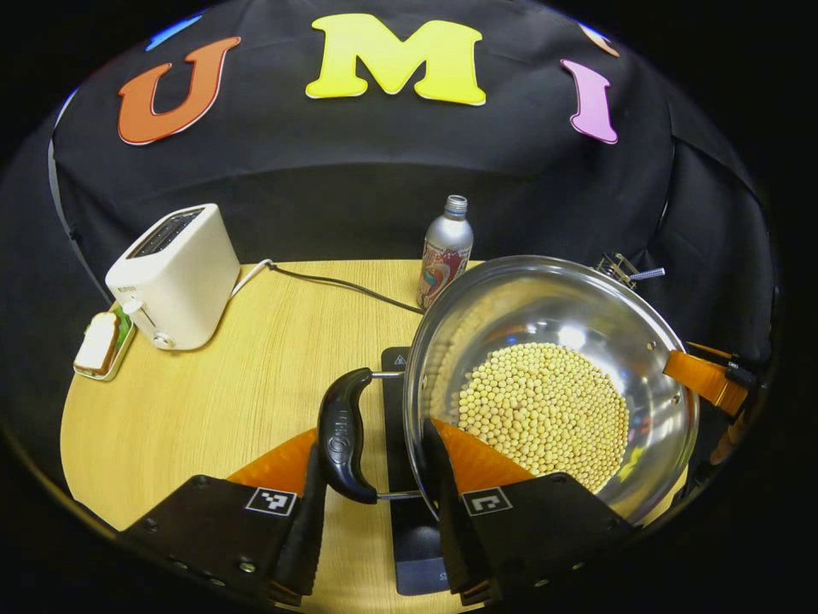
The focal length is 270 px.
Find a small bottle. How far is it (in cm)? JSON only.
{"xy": [447, 241], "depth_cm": 31.7}
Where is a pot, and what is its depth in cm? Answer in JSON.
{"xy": [523, 299], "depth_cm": 20.6}
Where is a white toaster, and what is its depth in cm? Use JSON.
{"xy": [171, 278], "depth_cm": 26.2}
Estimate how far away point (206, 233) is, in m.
0.339
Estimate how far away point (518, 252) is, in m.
0.606
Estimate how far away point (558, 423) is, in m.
0.168
